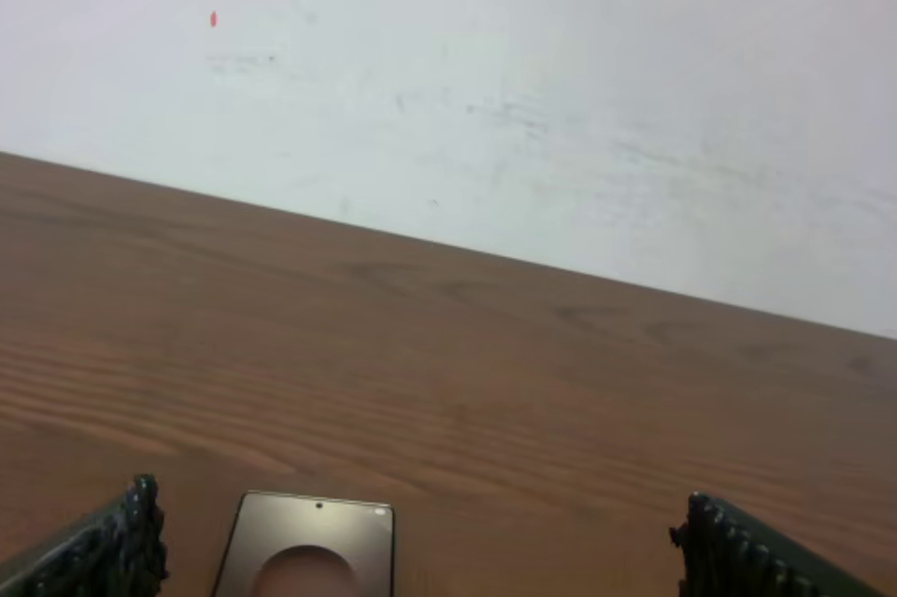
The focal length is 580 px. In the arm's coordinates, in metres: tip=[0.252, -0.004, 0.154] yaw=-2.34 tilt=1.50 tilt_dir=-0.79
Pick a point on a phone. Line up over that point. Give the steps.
Phone: at (304, 585)
Spot straight below the gripper: below the picture
Offset right in the picture ~ -0.022 m
Offset up in the picture ~ 0.099 m
Picture right, in the arm's axes = (cos(yaw), sin(yaw)) = (cos(-2.34), sin(-2.34)) = (-0.696, -0.718)
Picture up, in the arm's axes = (-sin(yaw), cos(yaw)) = (0.718, -0.696)
Move = offset right * picture right + offset up * picture up = -0.022 * (-0.696, -0.718) + 0.099 * (0.718, -0.696) = (0.086, -0.053) m
Goal = tip + move = (0.252, -0.004) + (0.086, -0.053) = (0.338, -0.057) m
Distance to move = sqrt(0.086**2 + (-0.053)**2) = 0.101 m
Lined up already (within 0.02 m)? 0.101 >= 0.02, so no
